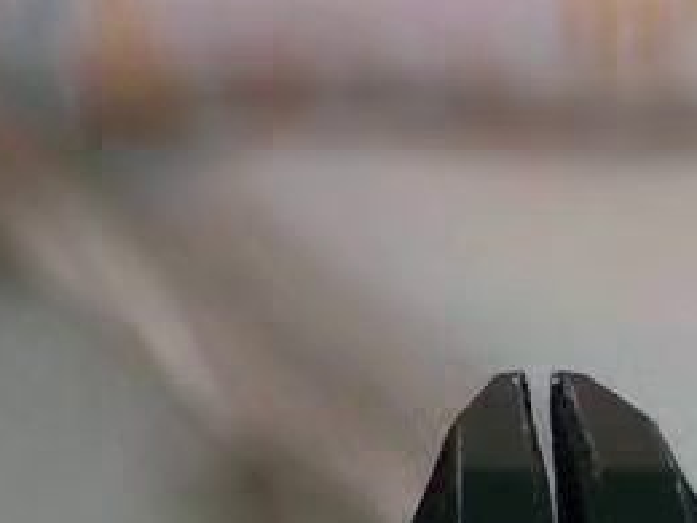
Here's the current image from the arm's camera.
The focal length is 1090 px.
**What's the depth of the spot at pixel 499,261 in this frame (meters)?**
Somewhere near 0.359 m.

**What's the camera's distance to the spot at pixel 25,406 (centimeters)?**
The depth is 85.2 cm.

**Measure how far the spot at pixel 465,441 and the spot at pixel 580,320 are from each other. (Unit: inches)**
About 10.3 in, straight-line.

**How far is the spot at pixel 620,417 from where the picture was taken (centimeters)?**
Roughly 9.5 cm from the viewpoint.

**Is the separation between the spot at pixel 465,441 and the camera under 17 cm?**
Yep

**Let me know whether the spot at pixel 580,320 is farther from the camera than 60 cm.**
Nope

